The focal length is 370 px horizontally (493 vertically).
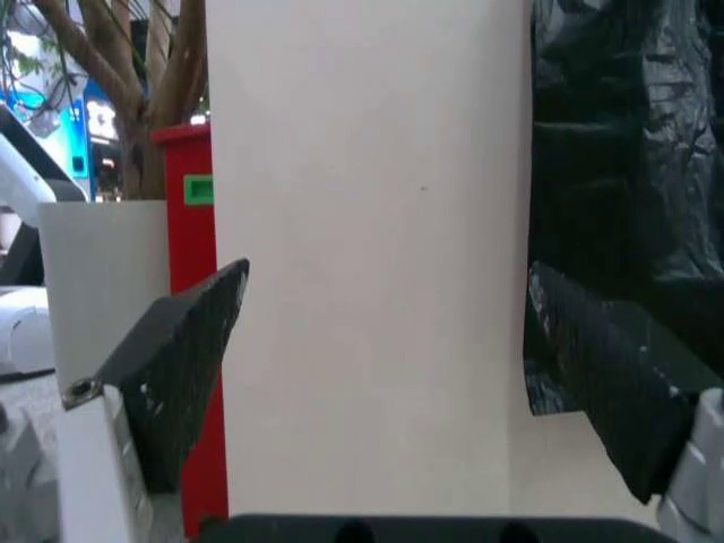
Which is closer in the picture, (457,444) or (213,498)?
(457,444)

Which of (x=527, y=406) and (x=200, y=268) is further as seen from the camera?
(x=200, y=268)

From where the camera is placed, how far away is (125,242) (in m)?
0.684

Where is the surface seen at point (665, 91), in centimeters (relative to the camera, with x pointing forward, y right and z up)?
(35.9, 30.2, 13.5)

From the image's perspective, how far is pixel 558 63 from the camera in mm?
389

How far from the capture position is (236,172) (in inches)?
18.58

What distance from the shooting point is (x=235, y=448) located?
1.671ft

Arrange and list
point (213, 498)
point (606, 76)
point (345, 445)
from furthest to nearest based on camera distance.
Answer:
1. point (213, 498)
2. point (345, 445)
3. point (606, 76)

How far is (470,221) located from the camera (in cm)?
44.5

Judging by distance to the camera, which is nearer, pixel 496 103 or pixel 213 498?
pixel 496 103

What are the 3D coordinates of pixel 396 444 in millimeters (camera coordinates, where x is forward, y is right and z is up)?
(483, 50, -167)

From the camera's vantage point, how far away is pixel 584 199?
0.387 meters

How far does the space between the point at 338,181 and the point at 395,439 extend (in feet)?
0.853

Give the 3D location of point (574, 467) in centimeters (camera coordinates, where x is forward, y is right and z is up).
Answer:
(45.6, 26.9, -18.1)

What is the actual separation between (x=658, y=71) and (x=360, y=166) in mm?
312

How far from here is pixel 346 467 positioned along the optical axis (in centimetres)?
49.4

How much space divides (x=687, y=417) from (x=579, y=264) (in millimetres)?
370

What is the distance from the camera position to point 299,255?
472mm

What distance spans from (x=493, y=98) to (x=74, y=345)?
2.662 ft

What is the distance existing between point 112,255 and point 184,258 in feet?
0.535

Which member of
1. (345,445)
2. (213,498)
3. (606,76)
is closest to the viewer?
(606,76)

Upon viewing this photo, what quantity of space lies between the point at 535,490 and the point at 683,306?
230 millimetres

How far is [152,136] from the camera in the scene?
24.58 inches
